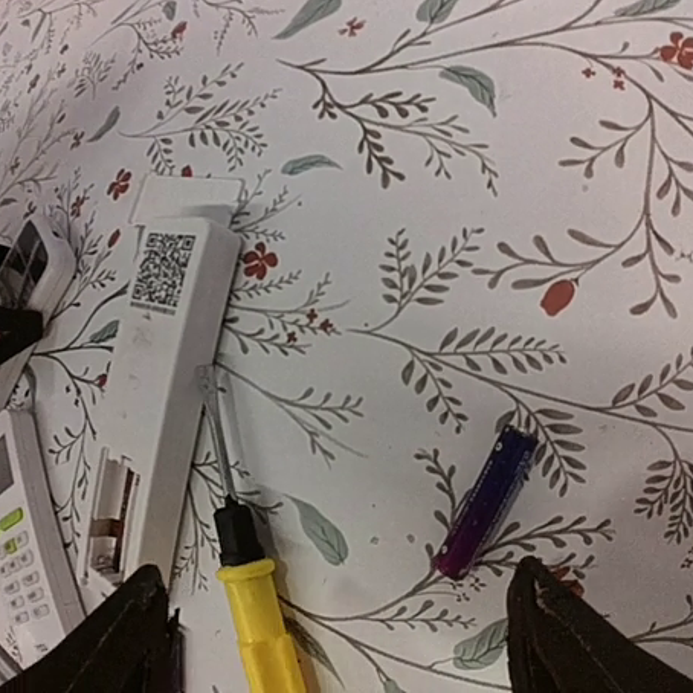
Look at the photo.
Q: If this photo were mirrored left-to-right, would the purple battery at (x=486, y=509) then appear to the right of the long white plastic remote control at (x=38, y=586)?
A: no
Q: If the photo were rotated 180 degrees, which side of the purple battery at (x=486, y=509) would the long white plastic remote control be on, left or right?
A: right
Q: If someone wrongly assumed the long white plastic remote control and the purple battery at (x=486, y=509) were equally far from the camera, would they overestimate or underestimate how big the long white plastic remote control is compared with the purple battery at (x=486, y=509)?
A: underestimate
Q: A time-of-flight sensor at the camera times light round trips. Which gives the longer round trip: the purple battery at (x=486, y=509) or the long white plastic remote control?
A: the long white plastic remote control
